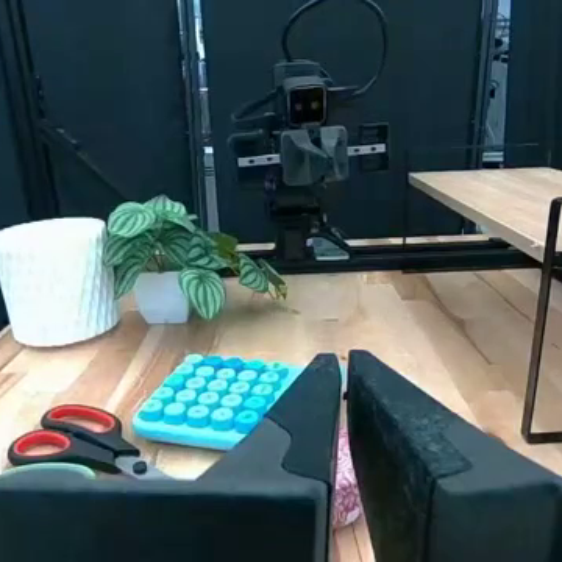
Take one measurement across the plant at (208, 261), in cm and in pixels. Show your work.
Physical size ≈ 20.7 cm
Edge pixels: (108, 238), (281, 279)
Apparent size = √((281 - 108)² + (279 - 238)²) = 178 px
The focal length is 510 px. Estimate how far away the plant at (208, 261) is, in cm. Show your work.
Distance from the camera = focal length · physical size / apparent size = 510 · 20.7 / 178 = 59.3 cm
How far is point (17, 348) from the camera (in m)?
0.555
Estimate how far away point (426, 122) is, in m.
1.483
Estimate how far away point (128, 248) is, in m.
0.542
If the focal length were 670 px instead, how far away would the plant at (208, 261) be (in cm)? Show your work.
Distance from the camera = focal length · physical size / apparent size = 670 · 20.7 / 178 = 77.9 cm
